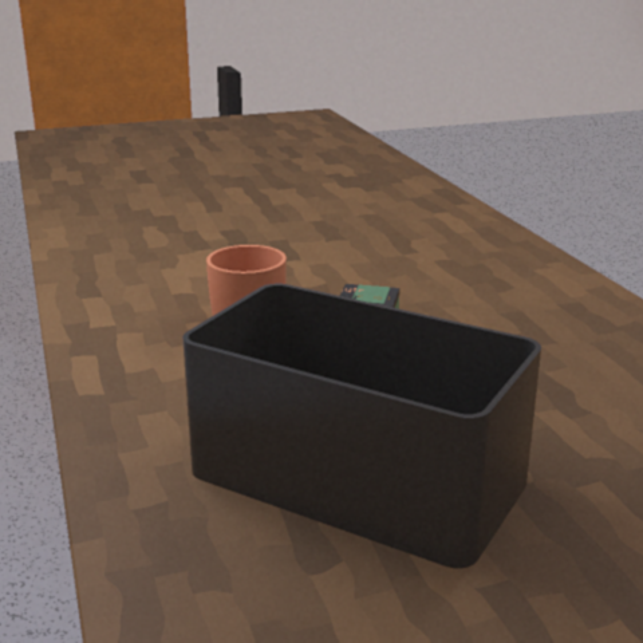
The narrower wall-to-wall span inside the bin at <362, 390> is 4.7 inches.
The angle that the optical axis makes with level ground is 24°.
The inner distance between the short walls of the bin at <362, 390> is 8.6 inches.
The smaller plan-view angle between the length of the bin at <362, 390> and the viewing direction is 60°.
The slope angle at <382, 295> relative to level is 0°.
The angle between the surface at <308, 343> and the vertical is 0°.
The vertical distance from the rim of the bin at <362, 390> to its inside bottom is 4.2 inches.
